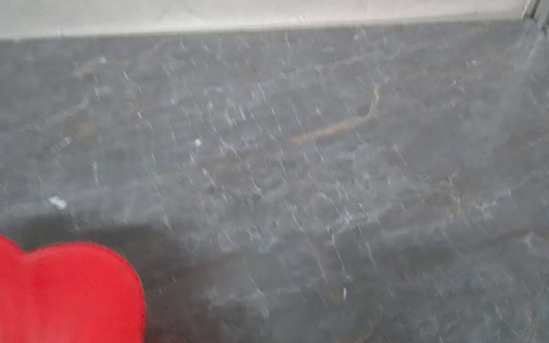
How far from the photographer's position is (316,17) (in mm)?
439

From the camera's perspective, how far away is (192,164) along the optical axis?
31.7 cm

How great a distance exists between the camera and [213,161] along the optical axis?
1.041 ft

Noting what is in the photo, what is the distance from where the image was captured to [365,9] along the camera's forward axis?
42.9 cm

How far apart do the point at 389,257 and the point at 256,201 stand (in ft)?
0.351

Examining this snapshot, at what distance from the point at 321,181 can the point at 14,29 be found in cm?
39.4

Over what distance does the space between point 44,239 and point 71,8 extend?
269 millimetres

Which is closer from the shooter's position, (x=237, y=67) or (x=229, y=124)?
(x=229, y=124)

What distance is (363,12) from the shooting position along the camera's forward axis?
0.433 metres

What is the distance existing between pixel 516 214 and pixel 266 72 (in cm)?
26.0

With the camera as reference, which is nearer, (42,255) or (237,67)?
(42,255)

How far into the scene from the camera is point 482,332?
0.671ft

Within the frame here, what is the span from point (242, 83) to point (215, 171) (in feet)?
0.336

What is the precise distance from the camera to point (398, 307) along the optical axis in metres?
0.223

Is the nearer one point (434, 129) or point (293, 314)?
point (293, 314)

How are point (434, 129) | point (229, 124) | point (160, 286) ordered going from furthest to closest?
1. point (229, 124)
2. point (434, 129)
3. point (160, 286)

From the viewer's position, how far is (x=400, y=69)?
357 millimetres

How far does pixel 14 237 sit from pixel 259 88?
8.37 inches

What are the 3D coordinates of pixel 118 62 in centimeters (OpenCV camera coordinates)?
(-15.3, -10.4, 41.5)

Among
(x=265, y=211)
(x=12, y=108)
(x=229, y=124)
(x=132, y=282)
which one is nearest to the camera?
(x=132, y=282)

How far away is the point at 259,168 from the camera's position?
12.06 inches

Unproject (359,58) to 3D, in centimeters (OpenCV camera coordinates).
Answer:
(9.0, -11.1, 37.4)

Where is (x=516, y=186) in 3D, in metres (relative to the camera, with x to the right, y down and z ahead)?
(0.191, 0.011, 0.259)
